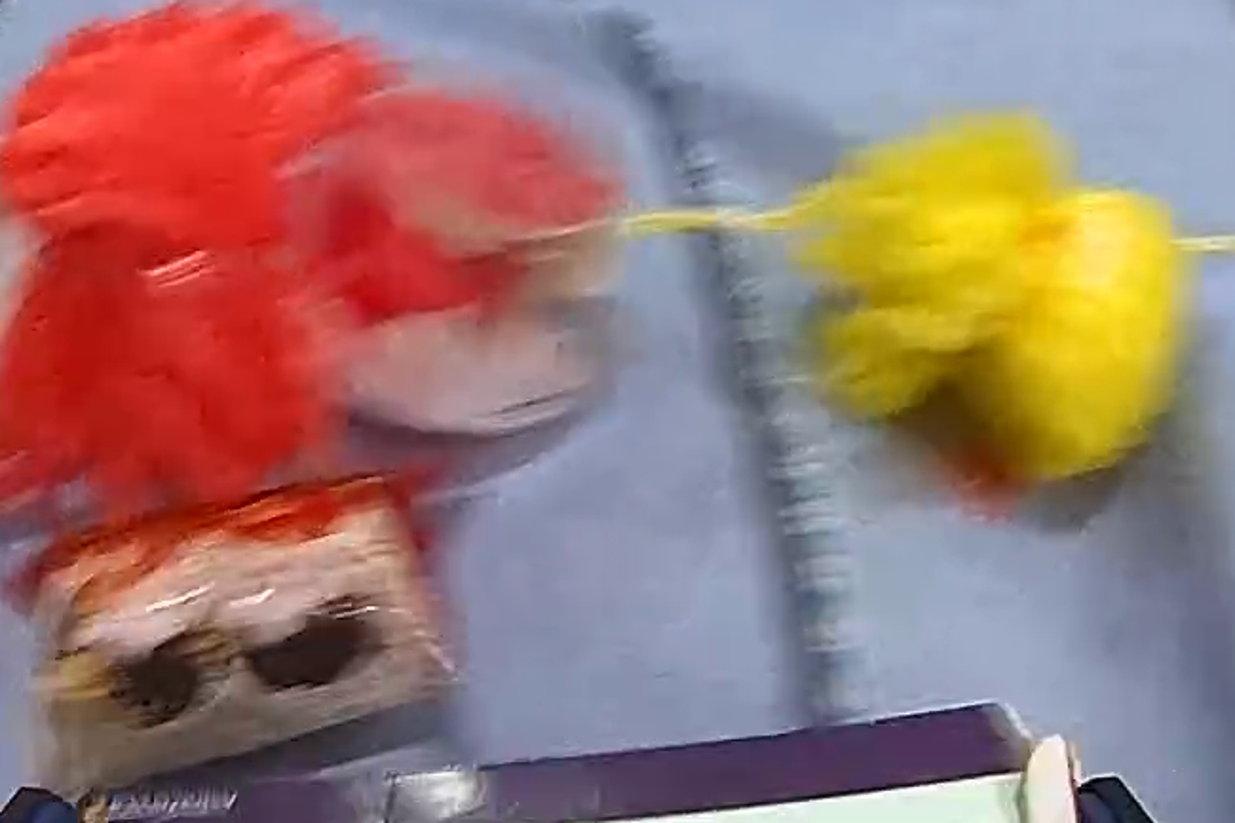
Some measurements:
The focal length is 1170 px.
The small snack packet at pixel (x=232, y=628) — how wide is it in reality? About 0.029 m.
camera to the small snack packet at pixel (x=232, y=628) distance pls Close to 0.123 m.
